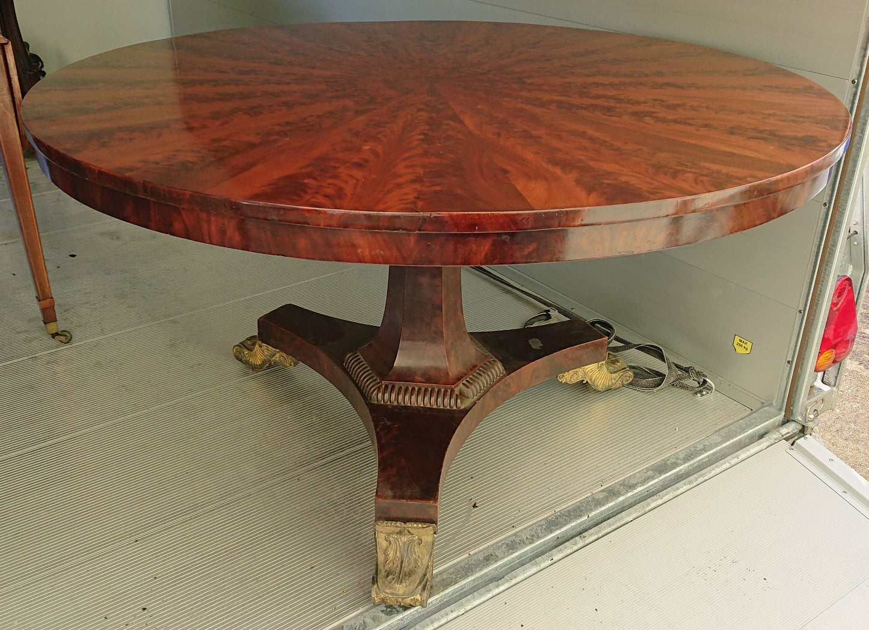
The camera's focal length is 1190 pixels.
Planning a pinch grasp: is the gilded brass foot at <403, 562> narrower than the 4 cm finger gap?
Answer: nope
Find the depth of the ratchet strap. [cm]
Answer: approximately 240 cm
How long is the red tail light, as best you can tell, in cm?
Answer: approximately 17 cm
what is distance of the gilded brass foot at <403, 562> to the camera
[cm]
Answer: approximately 182 cm
